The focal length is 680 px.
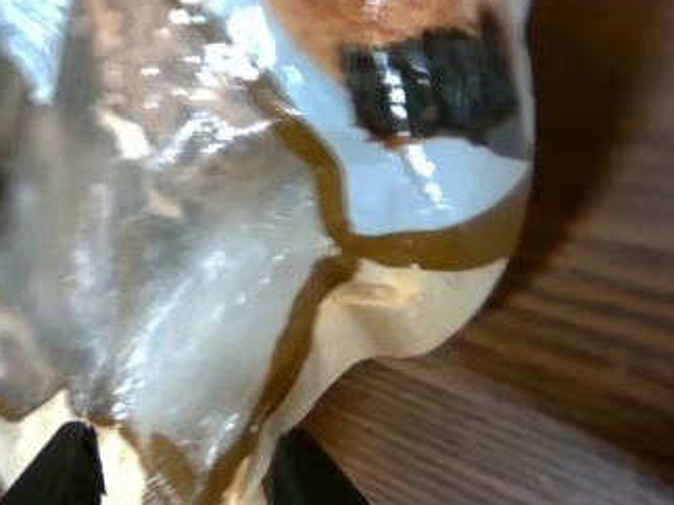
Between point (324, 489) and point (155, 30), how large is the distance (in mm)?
68

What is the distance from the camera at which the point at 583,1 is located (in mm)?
90

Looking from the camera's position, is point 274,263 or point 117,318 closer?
point 274,263

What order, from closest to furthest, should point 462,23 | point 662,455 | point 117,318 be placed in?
point 462,23 → point 662,455 → point 117,318

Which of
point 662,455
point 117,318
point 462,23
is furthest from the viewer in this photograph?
point 117,318

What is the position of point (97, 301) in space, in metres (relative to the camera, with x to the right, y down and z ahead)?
(-0.047, 0.010, 0.127)

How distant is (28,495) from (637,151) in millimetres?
82

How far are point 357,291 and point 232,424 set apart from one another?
0.034m

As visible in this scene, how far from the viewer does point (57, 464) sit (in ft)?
0.244

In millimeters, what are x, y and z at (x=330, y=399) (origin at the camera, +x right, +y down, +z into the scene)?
(-2, 28, 133)

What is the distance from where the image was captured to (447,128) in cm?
8.2

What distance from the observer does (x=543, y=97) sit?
0.315ft

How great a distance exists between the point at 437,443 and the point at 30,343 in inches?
3.46

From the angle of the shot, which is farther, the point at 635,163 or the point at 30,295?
the point at 30,295

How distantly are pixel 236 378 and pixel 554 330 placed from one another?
0.048 m

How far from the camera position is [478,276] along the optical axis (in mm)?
93

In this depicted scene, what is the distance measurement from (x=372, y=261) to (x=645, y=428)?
0.041m

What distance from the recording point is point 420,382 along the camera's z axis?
0.119 metres

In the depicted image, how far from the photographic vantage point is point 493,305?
0.354ft

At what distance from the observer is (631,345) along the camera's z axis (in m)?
0.098

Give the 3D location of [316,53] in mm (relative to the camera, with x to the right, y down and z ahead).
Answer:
(-3, -25, 84)

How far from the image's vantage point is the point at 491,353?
0.361 feet
